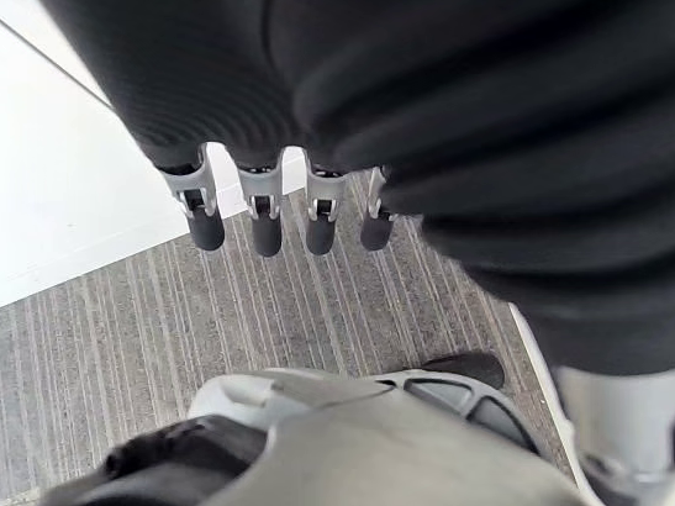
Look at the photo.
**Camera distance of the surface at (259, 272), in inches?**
24.2 inches

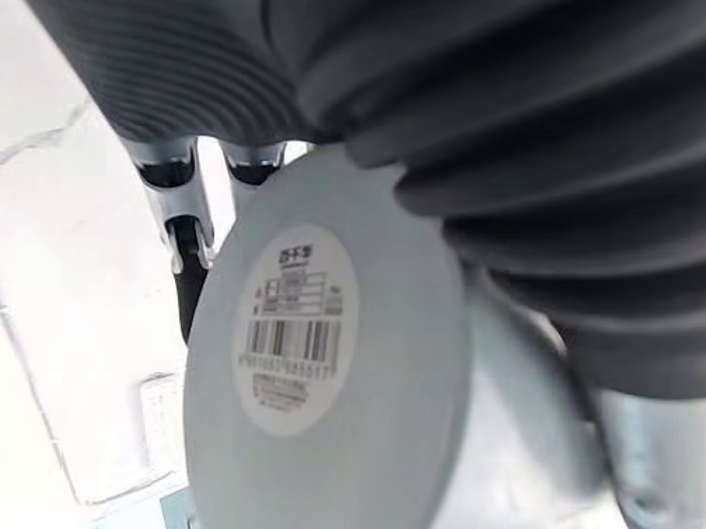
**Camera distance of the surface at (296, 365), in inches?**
3.4 inches

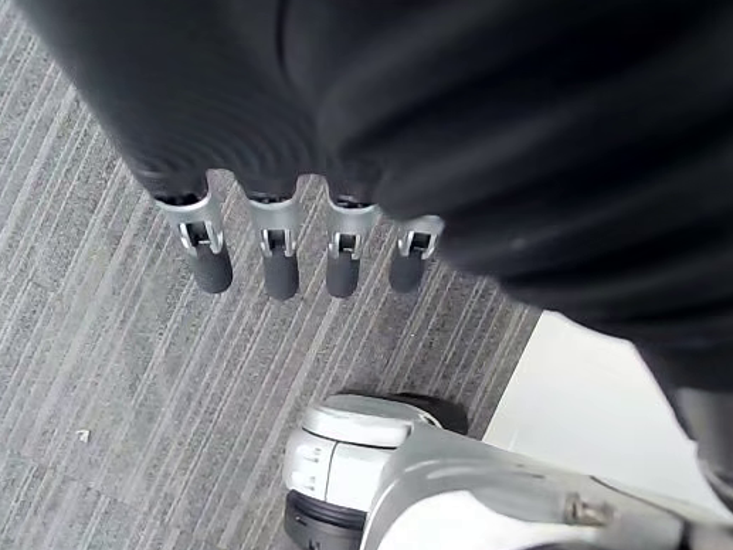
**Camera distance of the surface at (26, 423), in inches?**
21.2 inches

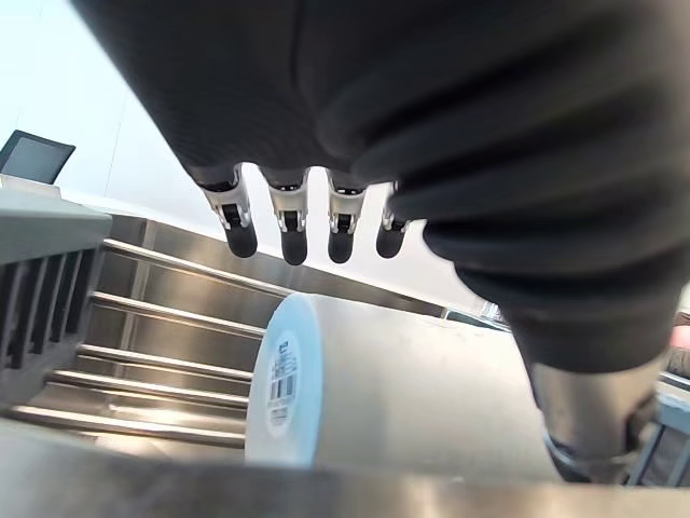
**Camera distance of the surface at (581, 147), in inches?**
1.9 inches

